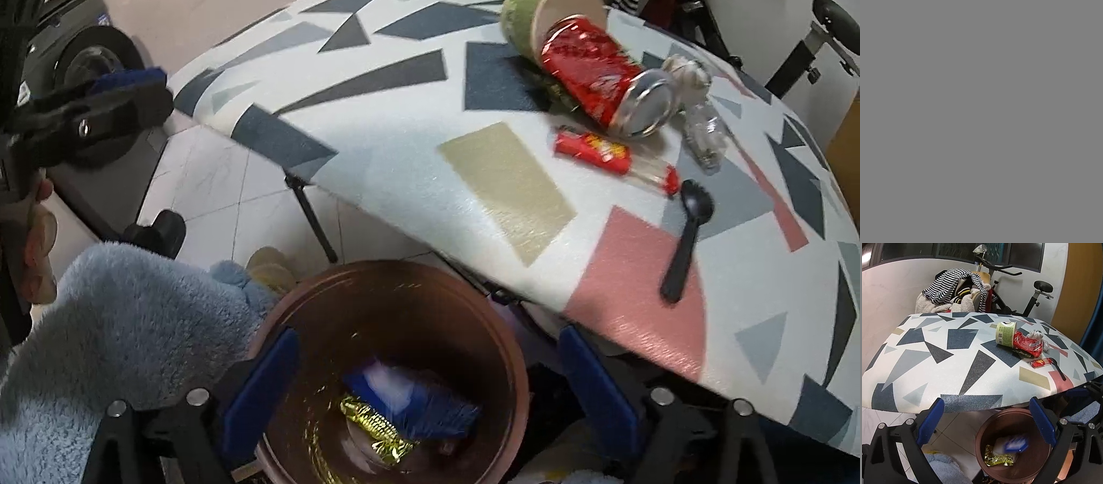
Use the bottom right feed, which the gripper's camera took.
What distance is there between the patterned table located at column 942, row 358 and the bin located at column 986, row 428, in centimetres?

24.8 cm.

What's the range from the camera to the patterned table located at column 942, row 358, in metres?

0.283 m.

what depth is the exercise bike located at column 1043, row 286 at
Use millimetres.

779 mm.

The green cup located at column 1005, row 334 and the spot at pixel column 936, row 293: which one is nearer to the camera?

The green cup located at column 1005, row 334.

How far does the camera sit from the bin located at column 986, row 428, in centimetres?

31.4 cm.

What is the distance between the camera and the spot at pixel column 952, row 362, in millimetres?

274 mm.

